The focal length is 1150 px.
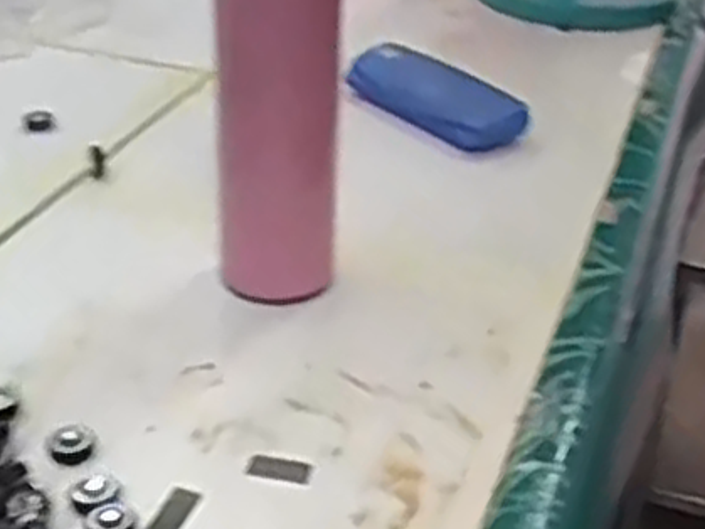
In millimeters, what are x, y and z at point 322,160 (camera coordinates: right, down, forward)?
(-15, -53, 588)

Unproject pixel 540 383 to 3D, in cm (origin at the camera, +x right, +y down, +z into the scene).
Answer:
(9.5, 6.0, 57.6)

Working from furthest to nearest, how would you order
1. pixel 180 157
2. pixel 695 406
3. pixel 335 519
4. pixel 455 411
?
pixel 695 406
pixel 180 157
pixel 455 411
pixel 335 519

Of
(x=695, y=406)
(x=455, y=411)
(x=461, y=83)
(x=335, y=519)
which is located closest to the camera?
(x=335, y=519)

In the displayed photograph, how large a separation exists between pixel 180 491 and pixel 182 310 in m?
0.13

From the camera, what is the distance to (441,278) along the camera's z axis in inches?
25.47

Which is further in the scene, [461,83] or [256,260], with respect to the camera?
[461,83]

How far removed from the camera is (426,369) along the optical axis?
57.3cm

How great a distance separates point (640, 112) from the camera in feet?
2.80

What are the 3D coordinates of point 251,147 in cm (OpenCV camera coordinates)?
(-5.1, -5.9, 58.3)

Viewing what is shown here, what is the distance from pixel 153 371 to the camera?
56.4 cm

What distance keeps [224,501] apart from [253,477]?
0.061 ft

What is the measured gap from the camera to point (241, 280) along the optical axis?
0.62 m

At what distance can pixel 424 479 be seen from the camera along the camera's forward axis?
1.665ft

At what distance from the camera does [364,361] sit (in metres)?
0.58

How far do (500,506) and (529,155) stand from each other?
13.63 inches

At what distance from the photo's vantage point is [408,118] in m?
0.82

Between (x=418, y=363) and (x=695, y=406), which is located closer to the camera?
(x=418, y=363)

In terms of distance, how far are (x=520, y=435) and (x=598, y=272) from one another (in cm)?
15.7

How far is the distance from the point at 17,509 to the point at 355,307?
213mm

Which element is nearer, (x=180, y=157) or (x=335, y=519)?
(x=335, y=519)

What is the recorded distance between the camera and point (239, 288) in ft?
2.03

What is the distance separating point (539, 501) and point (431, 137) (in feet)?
1.15
